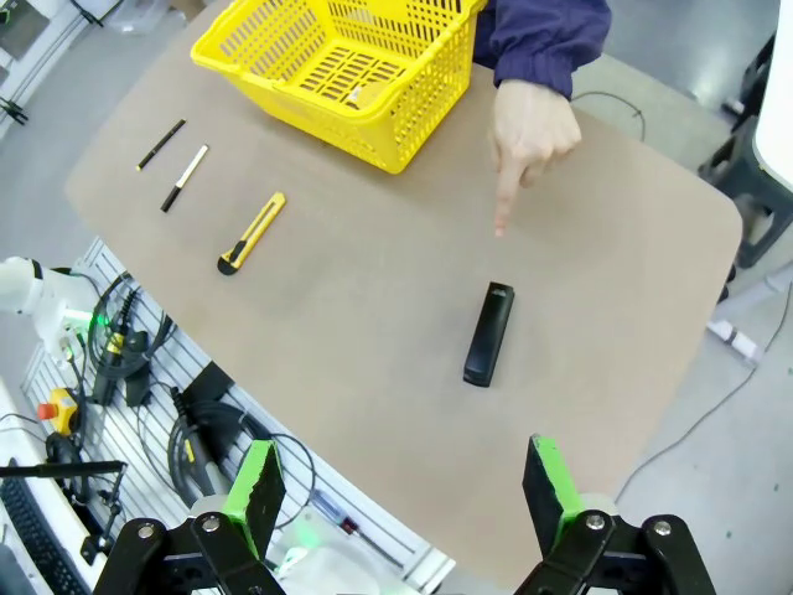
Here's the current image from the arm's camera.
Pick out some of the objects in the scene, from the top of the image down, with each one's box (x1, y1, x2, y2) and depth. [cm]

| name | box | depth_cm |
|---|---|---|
| yellow plastic basket | [191, 0, 486, 174] | 65.4 |
| black stool | [698, 117, 793, 268] | 101.7 |
| yellow utility knife | [217, 192, 286, 275] | 62.2 |

